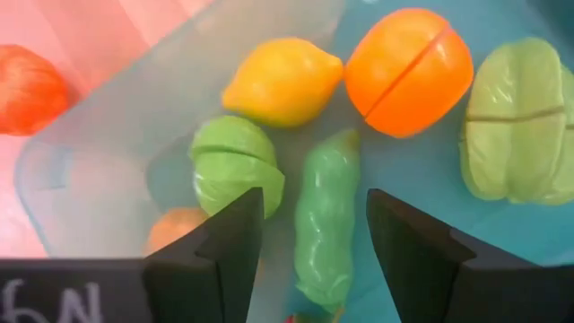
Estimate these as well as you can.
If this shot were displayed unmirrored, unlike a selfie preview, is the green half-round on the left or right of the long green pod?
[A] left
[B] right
A
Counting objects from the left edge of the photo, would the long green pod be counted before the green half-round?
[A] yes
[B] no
B
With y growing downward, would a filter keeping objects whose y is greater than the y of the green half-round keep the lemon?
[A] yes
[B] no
B
